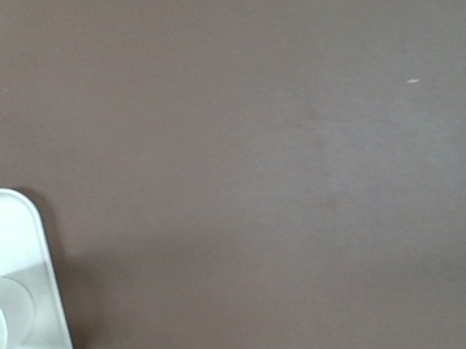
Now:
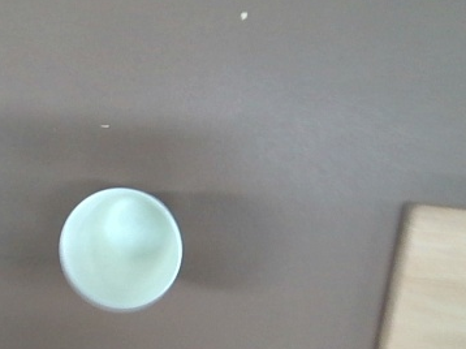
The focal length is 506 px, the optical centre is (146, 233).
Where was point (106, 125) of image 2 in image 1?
[411, 78]
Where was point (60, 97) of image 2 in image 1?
[356, 67]
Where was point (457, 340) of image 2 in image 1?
out of view
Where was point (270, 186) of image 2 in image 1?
out of view
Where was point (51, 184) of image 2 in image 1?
[371, 154]
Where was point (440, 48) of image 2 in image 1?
out of view
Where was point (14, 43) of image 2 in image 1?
[296, 33]
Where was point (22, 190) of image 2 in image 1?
[342, 170]
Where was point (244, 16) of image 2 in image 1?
out of view
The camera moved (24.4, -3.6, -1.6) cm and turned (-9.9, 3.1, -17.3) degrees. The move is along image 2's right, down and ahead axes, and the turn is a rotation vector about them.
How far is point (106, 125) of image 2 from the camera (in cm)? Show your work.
In image 1: (411, 78)
Lens distortion: small
Corrected for the turn = (411, 78) rotated by (9.9, -3.1, 17.3) degrees = (439, 71)
Disparity in x = 439 − 106 = 333 px
Pixels from centre = 439 − 146 = 293 px
Depth = (focal length × move right − pixels from centre × move ahead) / disparity = (506 × 24.4 − 293 × (-1.6)) / 333 = (12346.4 − (-468.8)) / 333 = 12815.2 / 333 = 38.5 cm
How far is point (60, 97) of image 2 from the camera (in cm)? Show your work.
In image 1: (356, 67)
Lens distortion: small
Corrected for the turn = (356, 67) rotated by (9.9, -3.1, 17.3) degrees = (391, 41)
Disparity in x = 391 − 60 = 331 px
Pixels from centre = 391 − 146 = 245 px
Depth = (focal length × move right − pixels from centre × move ahead) / disparity = (506 × 24.4 − 245 × (-1.6)) / 331 = (12346.4 − (-392)) / 331 = 12738.4 / 331 = 38.5 cm
